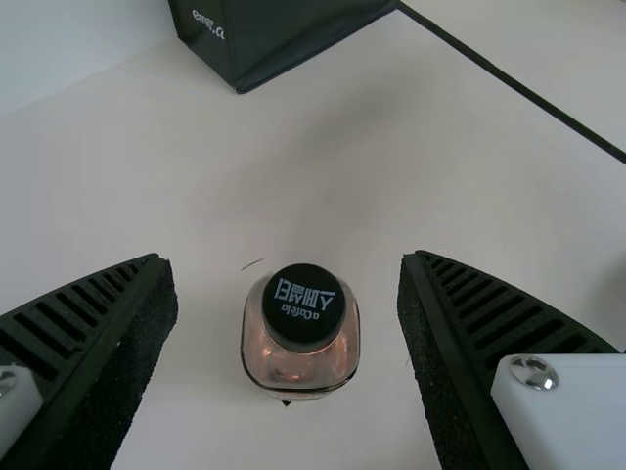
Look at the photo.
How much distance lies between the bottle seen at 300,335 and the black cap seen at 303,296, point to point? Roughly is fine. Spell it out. seventeen millimetres
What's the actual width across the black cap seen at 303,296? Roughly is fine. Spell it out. thirty-six millimetres
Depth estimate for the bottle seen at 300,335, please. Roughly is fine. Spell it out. one hundred sixty-six millimetres
